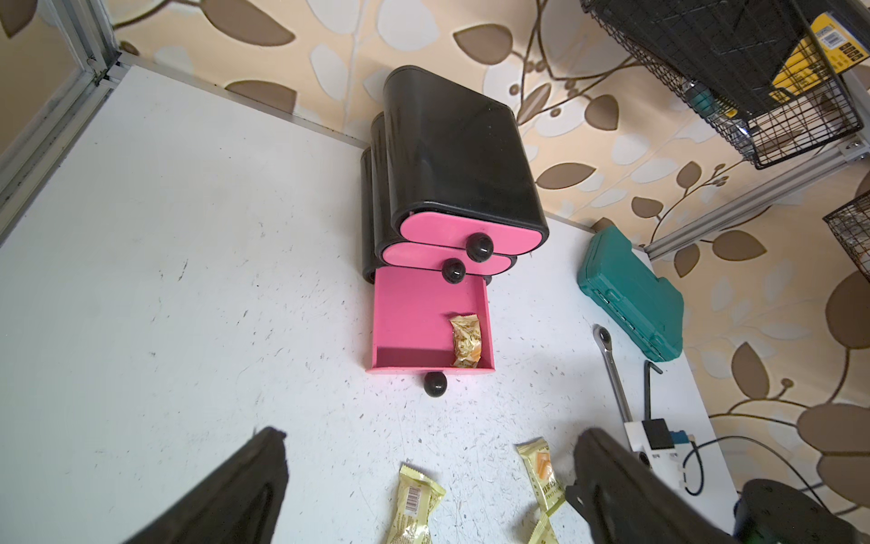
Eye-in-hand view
Prompt: In the photo, does the round black knob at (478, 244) need to be moved right or left to come in line with the stationary gripper?
A: left B: right
Response: A

Prompt: I'm trying to figure out which is farther from the gripper's fingertips, the pale yellow cookie packet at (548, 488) or the bottom drawer at (418, 303). Which is it?
A: the pale yellow cookie packet B: the bottom drawer
Response: A

Prompt: When the pale yellow cookie packet is moved to the round black knob, is the motion up or down in the image?
A: down B: up
Response: B

